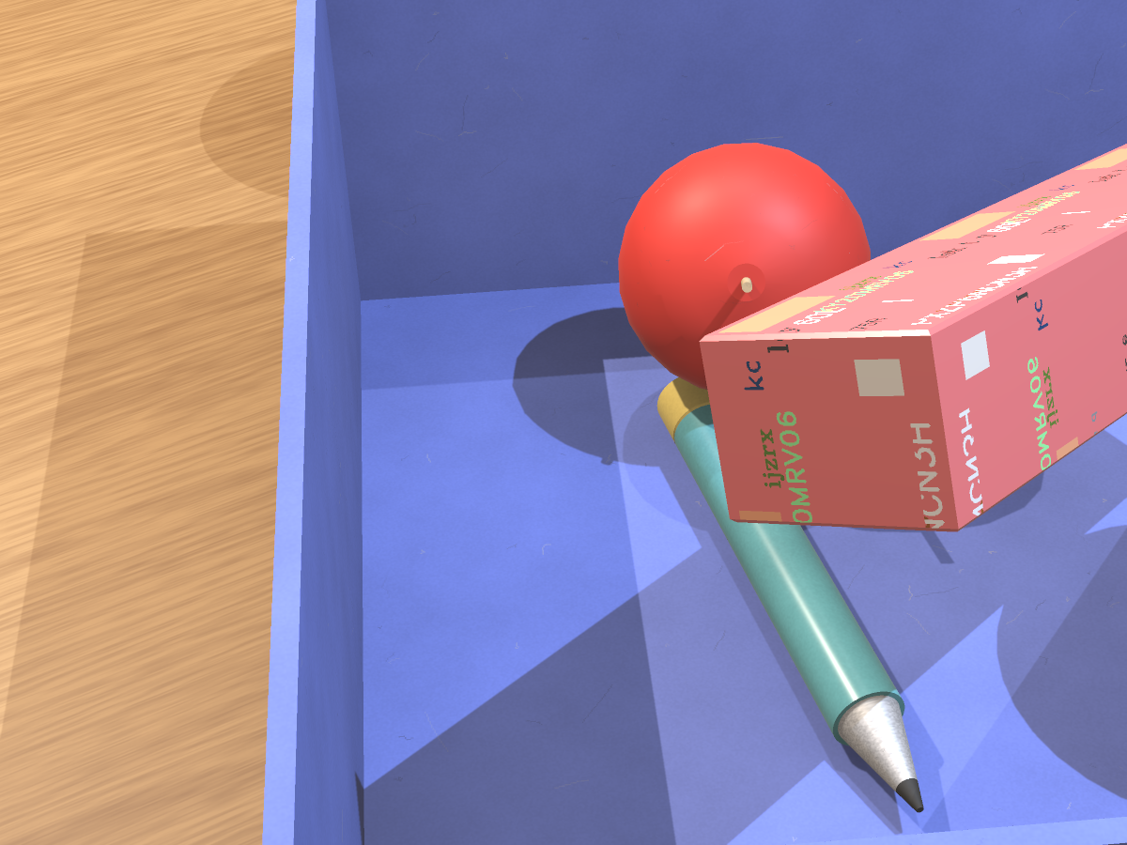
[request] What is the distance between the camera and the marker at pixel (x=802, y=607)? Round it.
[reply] The marker at pixel (x=802, y=607) has a depth from the camera of 0.46 metres.
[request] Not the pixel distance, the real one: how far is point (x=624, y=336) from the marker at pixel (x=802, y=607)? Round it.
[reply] The straight-line distance between point (x=624, y=336) and the marker at pixel (x=802, y=607) is 0.13 metres.
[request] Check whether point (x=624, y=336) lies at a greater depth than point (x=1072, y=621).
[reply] Yes.
